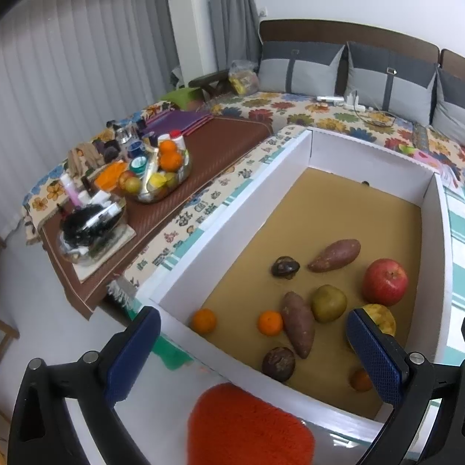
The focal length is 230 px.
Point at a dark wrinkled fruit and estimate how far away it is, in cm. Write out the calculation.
Position in the image: (285, 267)
Endpoints: (275, 277), (293, 259)
Size in the image = √((293 - 275)² + (277 - 259)²) = 25 px
True size ≈ 3.7 cm
Distance = focal length × true size / size in the image = 230 × 3.7 / 25 = 34.0 cm
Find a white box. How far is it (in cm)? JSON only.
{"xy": [240, 221], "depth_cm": 32.6}
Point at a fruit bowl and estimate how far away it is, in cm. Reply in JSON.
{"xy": [159, 173], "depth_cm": 56.8}
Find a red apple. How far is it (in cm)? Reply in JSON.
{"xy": [385, 281], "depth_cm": 25.7}
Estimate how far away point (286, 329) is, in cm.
26.7
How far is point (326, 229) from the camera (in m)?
0.389
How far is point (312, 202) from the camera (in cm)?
43.5
